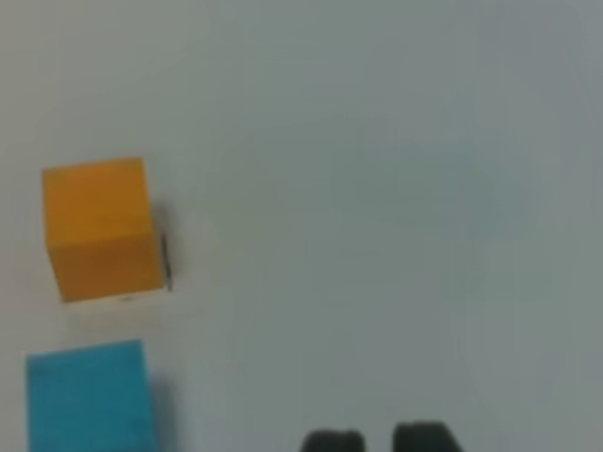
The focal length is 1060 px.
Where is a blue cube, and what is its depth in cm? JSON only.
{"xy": [92, 433], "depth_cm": 35.9}
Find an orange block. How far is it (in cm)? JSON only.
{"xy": [99, 239], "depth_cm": 41.0}
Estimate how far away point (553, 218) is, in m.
0.477
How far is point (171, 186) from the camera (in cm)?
48.1
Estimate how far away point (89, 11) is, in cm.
55.6
